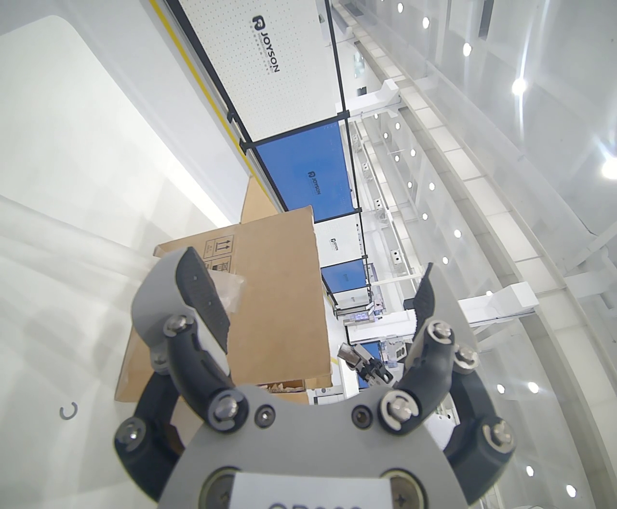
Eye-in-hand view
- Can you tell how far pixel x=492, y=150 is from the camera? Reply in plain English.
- It's 4.74 meters away.
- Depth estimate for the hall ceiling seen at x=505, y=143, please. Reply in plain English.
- The hall ceiling seen at x=505, y=143 sits about 4.41 meters away.
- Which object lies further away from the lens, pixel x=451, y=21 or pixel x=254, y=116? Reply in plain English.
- Pixel x=451, y=21 is further.
